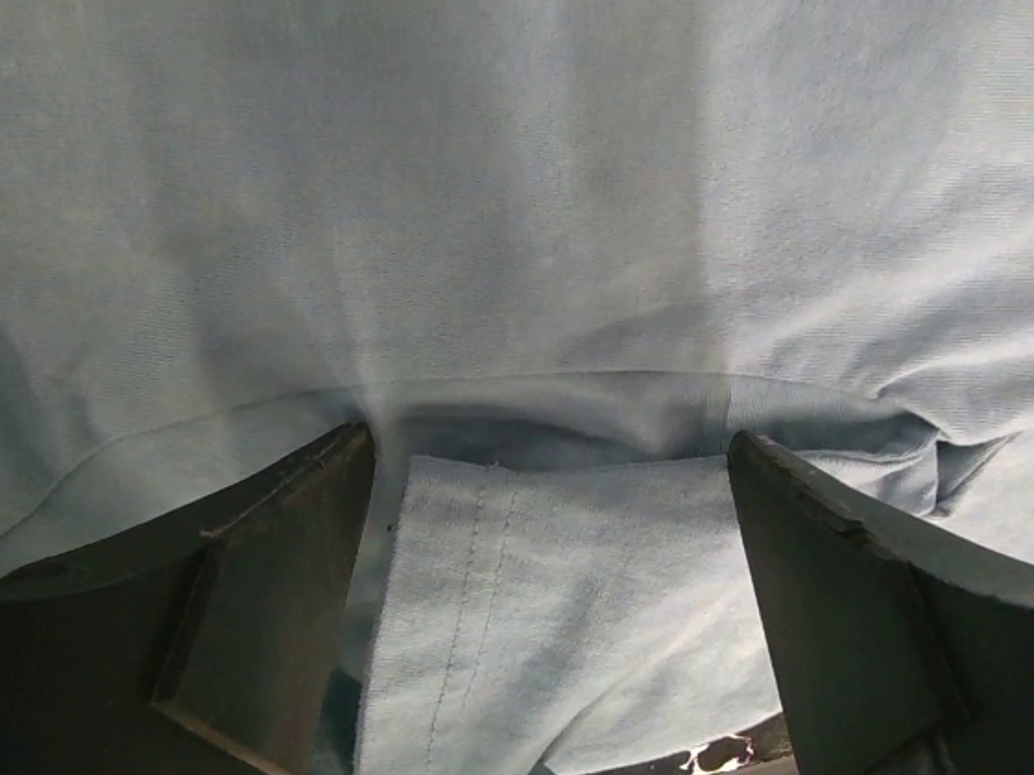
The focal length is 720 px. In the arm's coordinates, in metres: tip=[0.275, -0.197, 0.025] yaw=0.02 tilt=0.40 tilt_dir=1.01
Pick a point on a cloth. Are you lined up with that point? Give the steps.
Cloth: at (506, 170)
Where the gripper would land: (542, 423)
Gap right in the picture ≈ -0.006 m
Gap up in the picture ≈ 0.056 m
Picture right, in the arm's axes = (cos(yaw), sin(yaw)) = (cos(0.02), sin(0.02)) = (1.000, 0.020)
Picture up, in the arm's axes = (-sin(yaw), cos(yaw)) = (-0.020, 1.000)
Move = gap right · picture right + gap up · picture up = -0.006 · (1.000, 0.020) + 0.056 · (-0.020, 1.000) = (-0.007, 0.056) m
Goal = tip + move = (0.275, -0.197) + (-0.007, 0.056) = (0.268, -0.141) m
Distance to move = √((-0.007)² + 0.056²) = 0.056 m
Lined up (within 0.02 m)? 0.056 ≥ 0.02, so no
